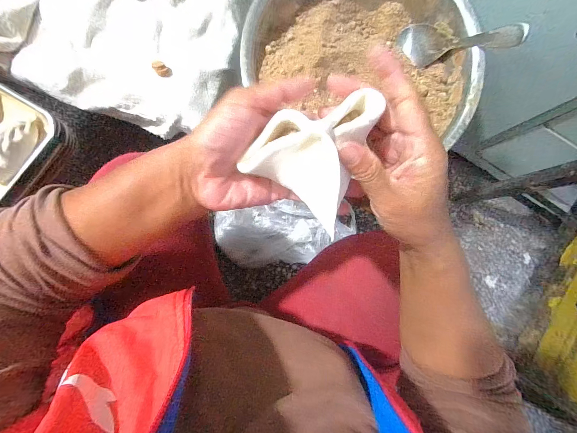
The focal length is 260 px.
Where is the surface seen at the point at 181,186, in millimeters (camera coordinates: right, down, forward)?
(-82, -23, 199)

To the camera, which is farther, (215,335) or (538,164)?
(538,164)

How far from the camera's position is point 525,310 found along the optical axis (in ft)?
1.27

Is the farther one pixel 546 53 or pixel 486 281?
pixel 486 281

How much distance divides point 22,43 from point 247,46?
402mm

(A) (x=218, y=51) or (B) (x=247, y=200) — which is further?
(A) (x=218, y=51)

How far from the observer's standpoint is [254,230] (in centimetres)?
72.3

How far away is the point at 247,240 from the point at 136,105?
40.0cm

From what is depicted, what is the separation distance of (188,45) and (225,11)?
103mm

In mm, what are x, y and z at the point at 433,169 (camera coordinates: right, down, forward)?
(101, -33, 185)

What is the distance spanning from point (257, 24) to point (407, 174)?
1.173 feet

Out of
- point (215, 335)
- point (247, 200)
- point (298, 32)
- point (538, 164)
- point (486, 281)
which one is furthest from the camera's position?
point (486, 281)

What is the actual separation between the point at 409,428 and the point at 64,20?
716 mm

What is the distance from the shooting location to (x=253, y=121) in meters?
0.19

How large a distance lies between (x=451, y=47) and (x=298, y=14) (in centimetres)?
25.8

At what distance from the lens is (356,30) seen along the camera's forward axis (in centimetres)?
47.2

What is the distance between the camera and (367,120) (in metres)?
0.19

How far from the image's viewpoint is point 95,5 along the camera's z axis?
1.466ft

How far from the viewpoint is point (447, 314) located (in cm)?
24.4

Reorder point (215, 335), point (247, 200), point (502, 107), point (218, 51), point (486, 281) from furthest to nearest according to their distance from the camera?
1. point (486, 281)
2. point (502, 107)
3. point (218, 51)
4. point (215, 335)
5. point (247, 200)

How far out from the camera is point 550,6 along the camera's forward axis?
41.5 cm

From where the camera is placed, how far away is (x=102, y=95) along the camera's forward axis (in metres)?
0.48

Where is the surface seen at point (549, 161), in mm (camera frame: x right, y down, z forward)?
(610, -129, 627)
